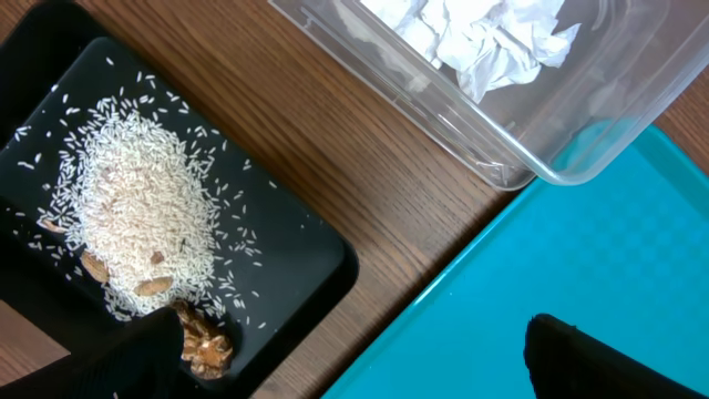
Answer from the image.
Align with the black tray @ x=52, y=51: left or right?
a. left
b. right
a
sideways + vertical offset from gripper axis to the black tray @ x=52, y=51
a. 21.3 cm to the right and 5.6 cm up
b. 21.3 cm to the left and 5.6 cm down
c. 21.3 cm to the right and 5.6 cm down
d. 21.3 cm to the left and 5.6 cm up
d
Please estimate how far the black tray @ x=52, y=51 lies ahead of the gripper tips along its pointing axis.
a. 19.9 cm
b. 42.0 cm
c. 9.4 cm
a
